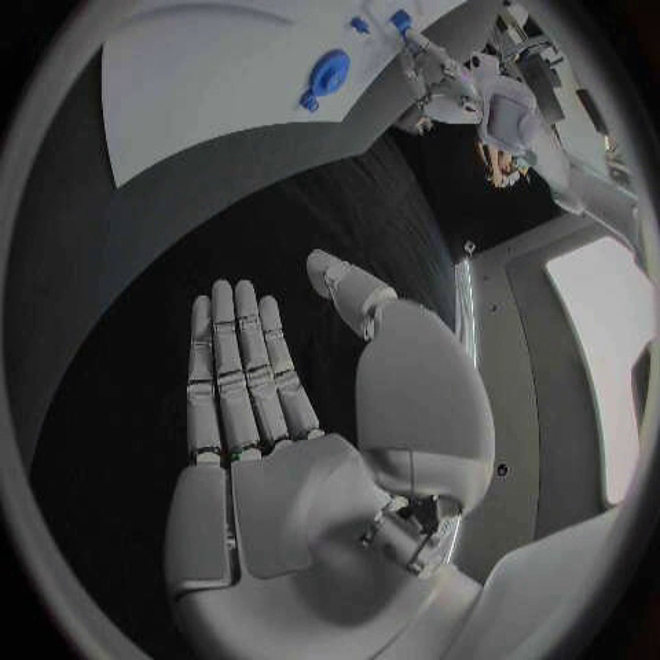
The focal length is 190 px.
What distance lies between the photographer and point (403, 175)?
1632 mm

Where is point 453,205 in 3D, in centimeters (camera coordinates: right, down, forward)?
(182.8, -141.1, 205.0)

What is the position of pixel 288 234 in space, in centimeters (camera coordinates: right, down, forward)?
(-14.8, -30.8, 70.8)

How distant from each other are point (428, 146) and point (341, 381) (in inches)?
96.49

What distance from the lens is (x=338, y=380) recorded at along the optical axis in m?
0.780

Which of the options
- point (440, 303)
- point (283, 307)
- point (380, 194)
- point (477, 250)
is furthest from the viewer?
point (477, 250)

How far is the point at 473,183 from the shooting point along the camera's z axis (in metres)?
1.682

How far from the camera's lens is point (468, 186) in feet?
5.742

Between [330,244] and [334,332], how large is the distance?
0.337 meters

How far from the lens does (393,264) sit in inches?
47.67

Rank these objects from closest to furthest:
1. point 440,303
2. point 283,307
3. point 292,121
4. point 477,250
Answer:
1. point 292,121
2. point 283,307
3. point 440,303
4. point 477,250

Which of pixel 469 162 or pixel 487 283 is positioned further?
pixel 487 283

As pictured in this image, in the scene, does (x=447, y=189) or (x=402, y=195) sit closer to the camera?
(x=402, y=195)

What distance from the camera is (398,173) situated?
60.63 inches

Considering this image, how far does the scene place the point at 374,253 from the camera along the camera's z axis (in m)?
1.072

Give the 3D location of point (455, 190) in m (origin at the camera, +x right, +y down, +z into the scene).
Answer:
(1.779, -1.509, 1.879)

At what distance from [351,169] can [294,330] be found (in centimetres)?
96.4

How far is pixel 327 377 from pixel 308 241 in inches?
18.46

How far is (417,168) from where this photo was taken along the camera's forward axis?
74.79 inches

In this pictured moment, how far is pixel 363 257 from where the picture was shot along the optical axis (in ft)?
3.276

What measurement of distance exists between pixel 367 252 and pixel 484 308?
2075 millimetres

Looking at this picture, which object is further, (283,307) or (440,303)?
(440,303)

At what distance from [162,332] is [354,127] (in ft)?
2.135
